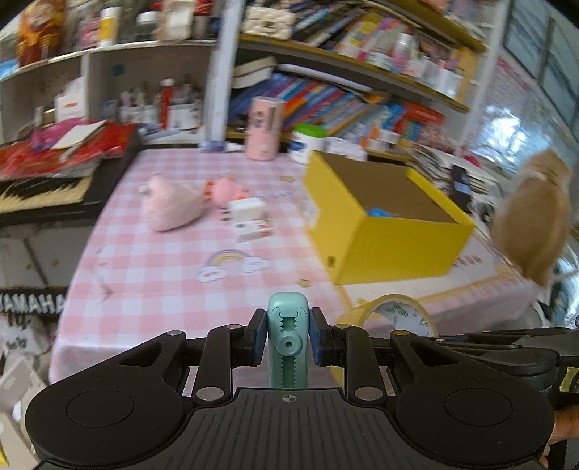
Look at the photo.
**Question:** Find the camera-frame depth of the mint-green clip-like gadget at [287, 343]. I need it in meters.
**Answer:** Approximately 0.127 meters.

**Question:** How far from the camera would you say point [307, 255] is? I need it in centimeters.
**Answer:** Approximately 41.1 centimeters.

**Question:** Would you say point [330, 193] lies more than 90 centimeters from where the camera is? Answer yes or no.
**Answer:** No.

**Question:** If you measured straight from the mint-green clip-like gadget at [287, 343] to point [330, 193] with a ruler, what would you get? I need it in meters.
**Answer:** Approximately 0.292 meters.

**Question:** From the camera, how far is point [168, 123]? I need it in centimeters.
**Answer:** Approximately 60.9 centimeters.

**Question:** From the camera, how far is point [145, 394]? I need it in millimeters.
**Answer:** Approximately 54 millimeters.

